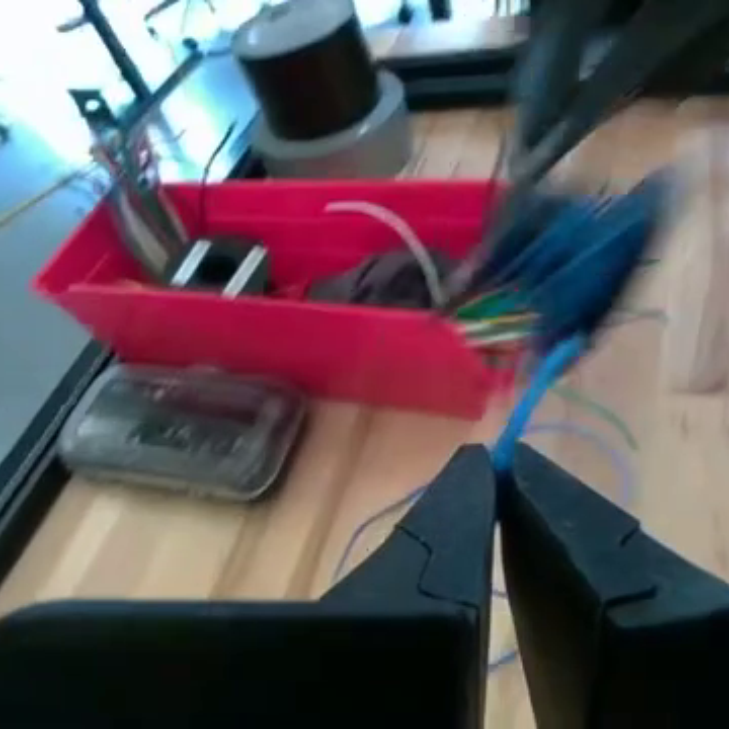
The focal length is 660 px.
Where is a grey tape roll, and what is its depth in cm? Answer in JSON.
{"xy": [365, 150], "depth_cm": 51.8}
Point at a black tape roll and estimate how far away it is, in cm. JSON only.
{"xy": [310, 77], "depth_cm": 48.1}
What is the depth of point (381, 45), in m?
0.689
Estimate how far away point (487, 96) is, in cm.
57.7
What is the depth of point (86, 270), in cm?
41.9
